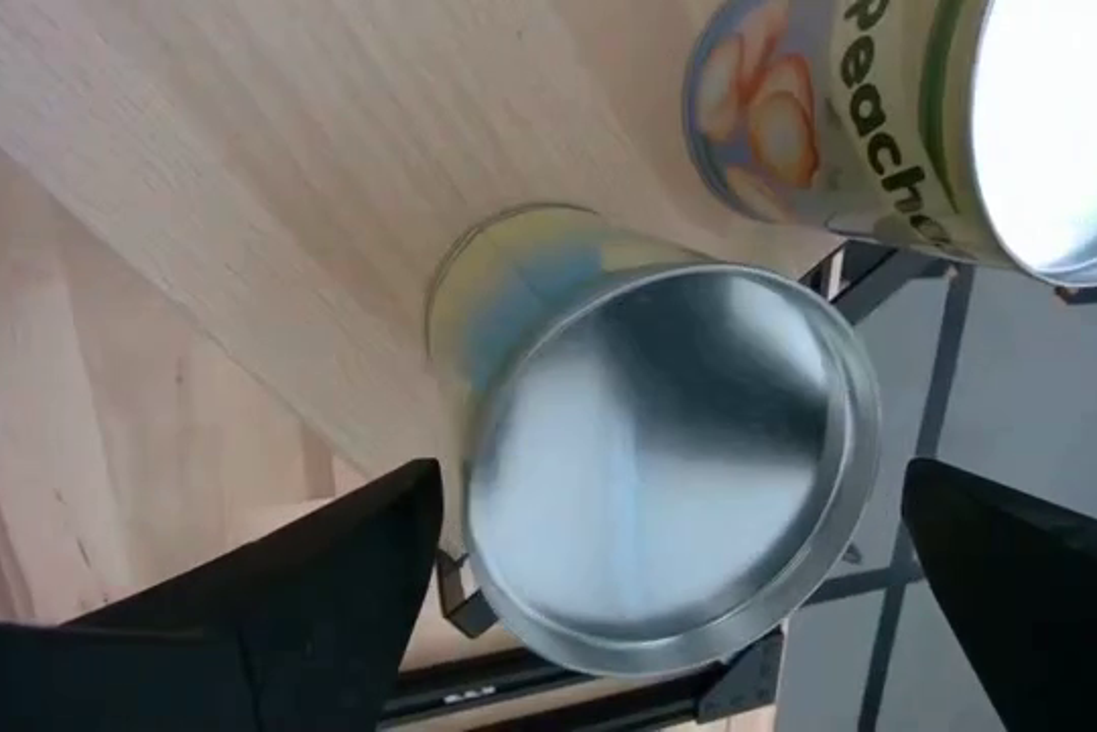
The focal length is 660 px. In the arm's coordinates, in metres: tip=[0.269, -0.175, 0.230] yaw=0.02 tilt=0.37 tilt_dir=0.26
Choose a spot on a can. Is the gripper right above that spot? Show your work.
Can: at (1002, 133)
Going straight down, the gripper lands at: (658, 455)
Gap right in the image ≈ 0.048 m
Gap up in the image ≈ 0.055 m
Image right, in the arm's axes = (cos(yaw), sin(yaw)) = (cos(0.02), sin(0.02)) = (1.000, 0.020)
Image up, in the arm's axes = (-sin(yaw), cos(yaw)) = (-0.020, 1.000)
Move = gap right × image right + gap up × image up = 0.048 × (1.000, 0.020) + 0.055 × (-0.020, 1.000) = (0.047, 0.056) m
Target = tip + move = (0.269, -0.175) + (0.047, 0.056) = (0.316, -0.119) m
Distance to move = √(0.047² + 0.056²) = 0.073 m
Lined up (within 0.02 m)? 0.073 ≥ 0.02, so no
